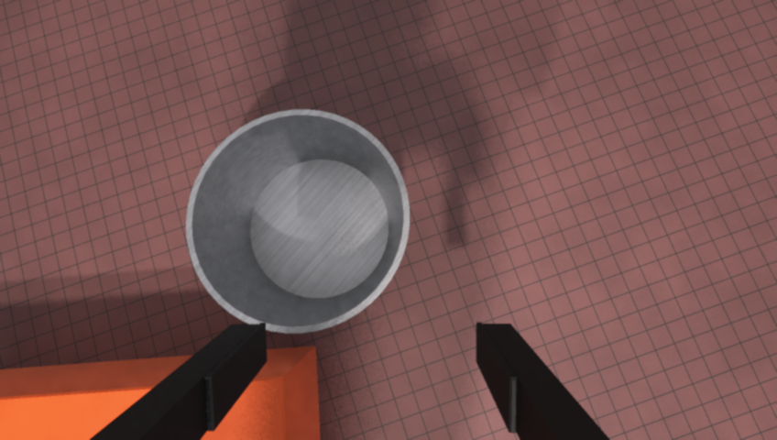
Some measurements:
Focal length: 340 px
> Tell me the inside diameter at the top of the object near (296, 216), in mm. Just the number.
96
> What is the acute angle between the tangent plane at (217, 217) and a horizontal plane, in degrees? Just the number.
79
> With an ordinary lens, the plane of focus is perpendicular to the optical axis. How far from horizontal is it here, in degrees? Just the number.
8
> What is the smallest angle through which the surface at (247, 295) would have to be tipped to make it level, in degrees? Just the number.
80
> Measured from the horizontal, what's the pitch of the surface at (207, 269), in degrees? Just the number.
84
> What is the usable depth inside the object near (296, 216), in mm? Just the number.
42
